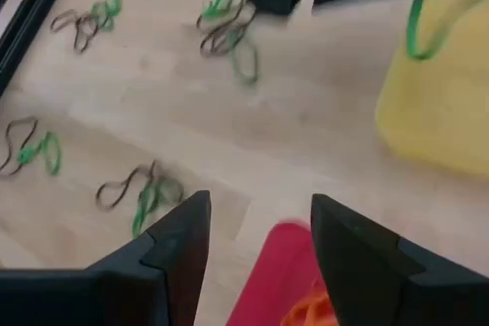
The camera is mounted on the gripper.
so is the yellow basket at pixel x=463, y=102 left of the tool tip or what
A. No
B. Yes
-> A
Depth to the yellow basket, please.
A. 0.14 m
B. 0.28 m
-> B
